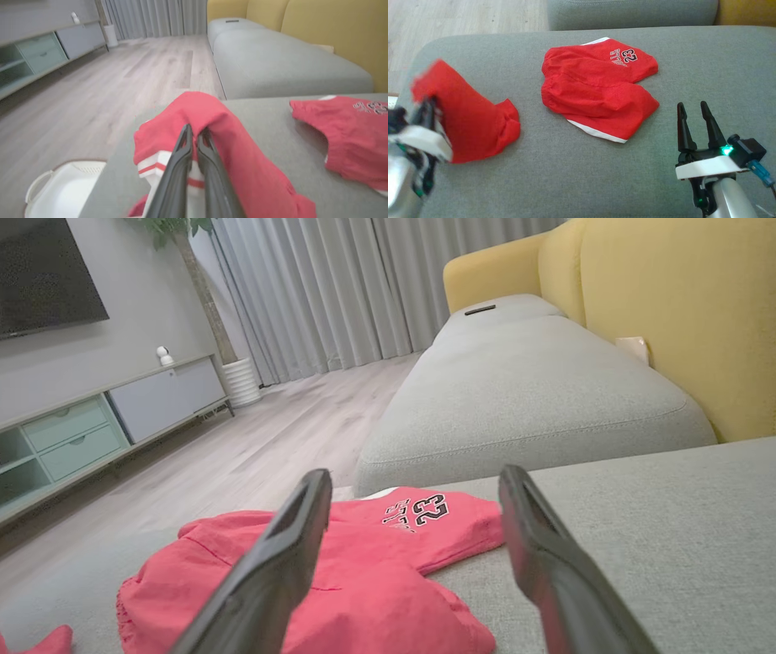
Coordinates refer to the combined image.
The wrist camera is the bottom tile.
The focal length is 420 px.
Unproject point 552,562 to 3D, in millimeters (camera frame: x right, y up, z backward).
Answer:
(31, -24, -75)

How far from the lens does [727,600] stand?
212 millimetres

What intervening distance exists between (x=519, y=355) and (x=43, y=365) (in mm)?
2568

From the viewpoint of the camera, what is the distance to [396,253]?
3.62m

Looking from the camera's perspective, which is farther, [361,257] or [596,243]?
[361,257]

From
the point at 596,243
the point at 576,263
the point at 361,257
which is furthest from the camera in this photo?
the point at 361,257

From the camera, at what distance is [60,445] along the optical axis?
6.606ft

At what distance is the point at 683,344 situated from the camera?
0.67 m

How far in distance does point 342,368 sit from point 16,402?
2.47m

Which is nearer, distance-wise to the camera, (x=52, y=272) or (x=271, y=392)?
(x=52, y=272)

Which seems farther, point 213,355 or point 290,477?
point 213,355

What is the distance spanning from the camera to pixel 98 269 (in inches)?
107.09

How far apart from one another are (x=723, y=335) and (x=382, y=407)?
72.31 inches

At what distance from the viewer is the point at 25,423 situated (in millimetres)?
1881

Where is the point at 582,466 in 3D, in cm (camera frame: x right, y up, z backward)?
(19.9, -3.2, -41.5)

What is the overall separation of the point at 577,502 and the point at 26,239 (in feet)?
9.85

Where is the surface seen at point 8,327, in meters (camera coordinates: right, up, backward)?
(-1.861, 0.534, -2.080)

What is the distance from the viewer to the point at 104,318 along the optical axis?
2637mm

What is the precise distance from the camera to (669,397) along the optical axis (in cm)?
59.9

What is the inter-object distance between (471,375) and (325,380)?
117.03 inches

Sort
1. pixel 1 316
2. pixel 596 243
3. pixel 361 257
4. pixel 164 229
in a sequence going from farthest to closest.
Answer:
pixel 361 257, pixel 164 229, pixel 1 316, pixel 596 243

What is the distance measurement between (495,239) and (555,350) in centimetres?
291.1

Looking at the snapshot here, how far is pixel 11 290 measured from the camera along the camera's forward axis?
2.12 meters
